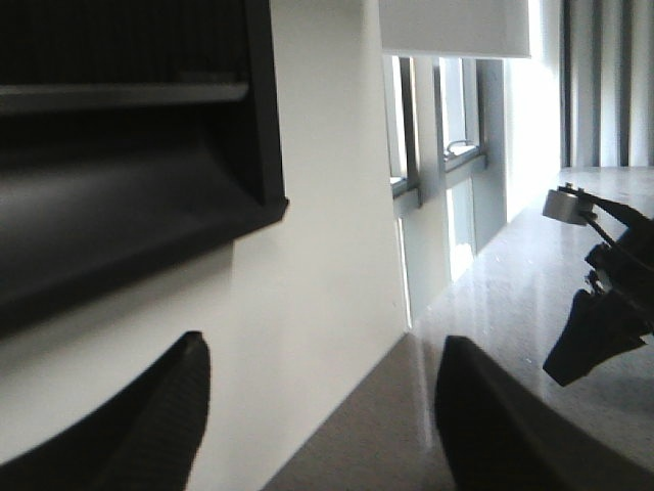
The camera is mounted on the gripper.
Determine the distance from the surface at (135,384) to the surface at (579,328). Give it in cm. -> The actual distance between the surface at (135,384) and the surface at (579,328) is close to 39.8 cm.
Guess how far the surface at (579,328) is from the lens. Give it in cm. -> From the viewpoint of this photo, the surface at (579,328) is 40.5 cm away.
What's the camera depth reading for the surface at (162,465), in cm? -> The camera depth at the surface at (162,465) is 8.4 cm.
In the actual world, the surface at (9,262) is how far from the surface at (338,62), in cm? -> The surface at (338,62) lies at a distance from the surface at (9,262) of about 50.2 cm.
Is it more than 20 cm from the camera to the surface at (135,384)? -> No.
